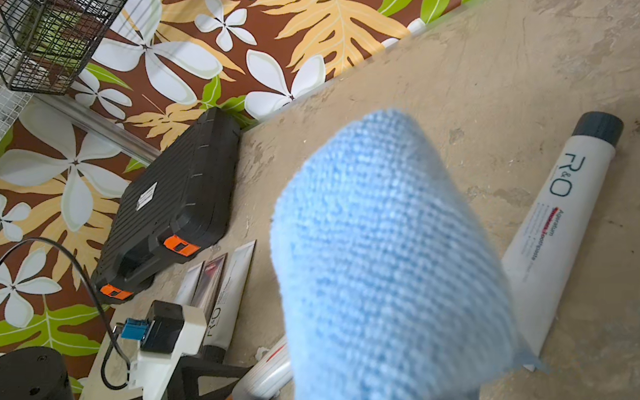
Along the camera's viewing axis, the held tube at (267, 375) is 352 mm out.
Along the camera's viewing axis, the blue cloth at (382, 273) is 59 mm out.
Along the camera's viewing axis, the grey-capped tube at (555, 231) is 229 mm out.
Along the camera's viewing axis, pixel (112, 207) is 853 mm out.
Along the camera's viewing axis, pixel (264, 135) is 642 mm out.
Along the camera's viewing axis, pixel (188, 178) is 584 mm out.
